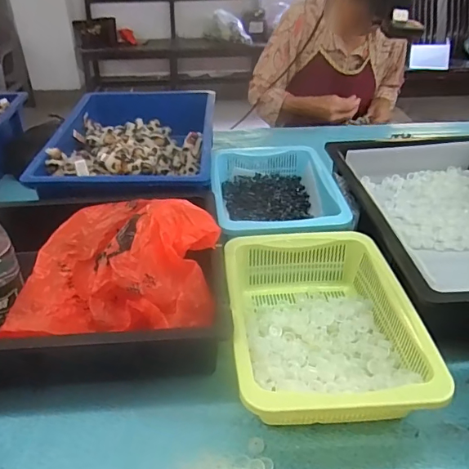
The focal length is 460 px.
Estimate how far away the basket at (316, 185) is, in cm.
82.1
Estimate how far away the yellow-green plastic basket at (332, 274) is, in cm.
55.9
